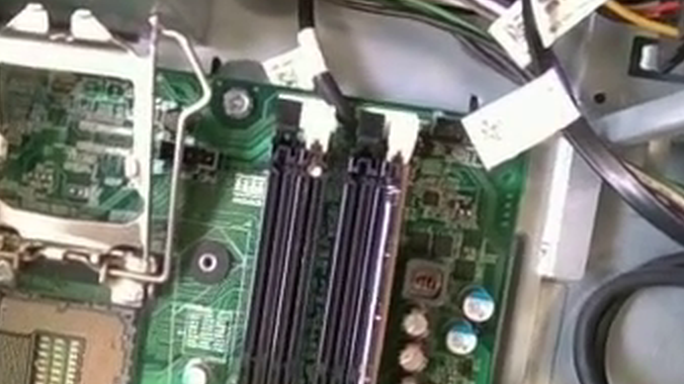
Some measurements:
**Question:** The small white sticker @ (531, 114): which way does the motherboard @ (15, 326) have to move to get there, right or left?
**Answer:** right

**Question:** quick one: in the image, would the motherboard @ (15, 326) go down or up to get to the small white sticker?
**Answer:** up

